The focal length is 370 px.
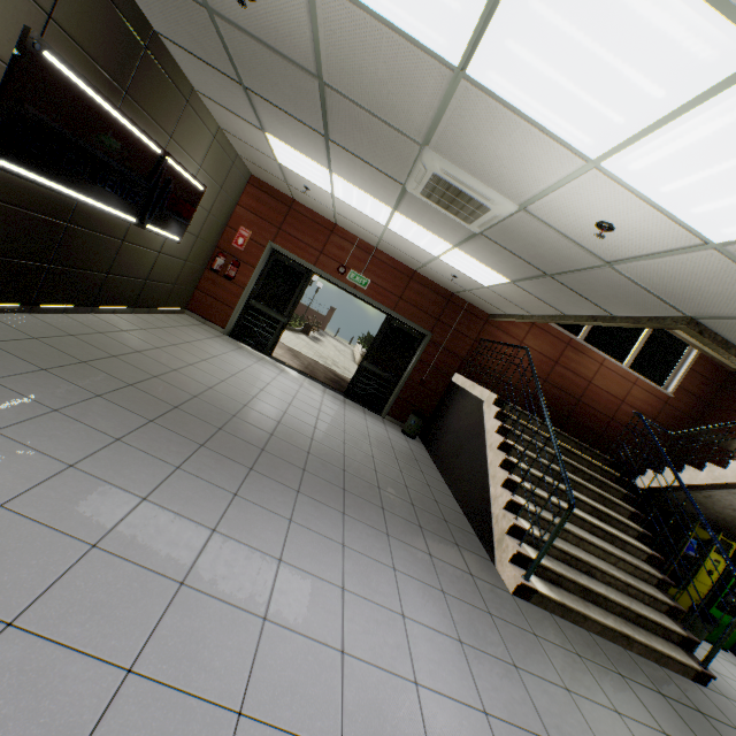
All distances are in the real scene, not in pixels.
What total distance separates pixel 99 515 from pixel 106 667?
897 millimetres

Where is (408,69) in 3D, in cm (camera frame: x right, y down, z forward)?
(26, -193, 238)

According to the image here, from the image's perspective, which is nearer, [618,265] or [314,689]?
[314,689]

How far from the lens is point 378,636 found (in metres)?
2.40

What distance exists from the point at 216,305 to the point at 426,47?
698cm

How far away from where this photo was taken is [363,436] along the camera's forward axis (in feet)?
21.1

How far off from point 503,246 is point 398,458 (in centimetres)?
372

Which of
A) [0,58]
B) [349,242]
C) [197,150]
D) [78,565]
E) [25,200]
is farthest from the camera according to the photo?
[349,242]

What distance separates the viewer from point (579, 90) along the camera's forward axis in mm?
1878

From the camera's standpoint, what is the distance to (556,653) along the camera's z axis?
3.27 meters

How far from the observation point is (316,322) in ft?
96.3

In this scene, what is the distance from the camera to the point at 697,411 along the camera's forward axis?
916cm

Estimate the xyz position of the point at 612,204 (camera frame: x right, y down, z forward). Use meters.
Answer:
(1.71, -1.15, 2.57)

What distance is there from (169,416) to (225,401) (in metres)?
1.08

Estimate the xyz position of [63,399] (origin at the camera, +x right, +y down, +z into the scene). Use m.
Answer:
(-2.48, 0.26, 3.00)

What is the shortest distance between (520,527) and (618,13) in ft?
14.7

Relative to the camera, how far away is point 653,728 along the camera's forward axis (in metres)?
3.00

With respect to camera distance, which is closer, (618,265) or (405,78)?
(405,78)

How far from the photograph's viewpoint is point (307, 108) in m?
3.62

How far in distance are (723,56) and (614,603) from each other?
514cm

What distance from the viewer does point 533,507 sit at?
479 cm

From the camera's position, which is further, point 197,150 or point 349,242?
point 349,242

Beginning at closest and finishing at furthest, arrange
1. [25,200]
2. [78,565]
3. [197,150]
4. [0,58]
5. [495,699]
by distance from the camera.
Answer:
1. [78,565]
2. [495,699]
3. [0,58]
4. [25,200]
5. [197,150]
